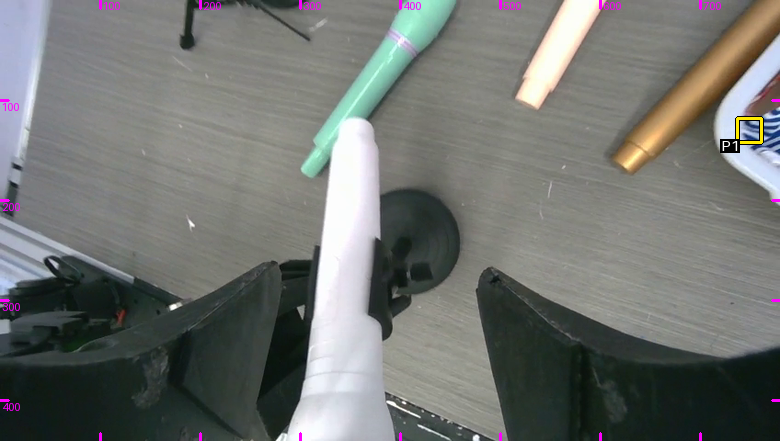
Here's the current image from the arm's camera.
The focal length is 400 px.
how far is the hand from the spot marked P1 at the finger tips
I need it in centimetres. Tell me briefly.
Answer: 30.1 cm away.
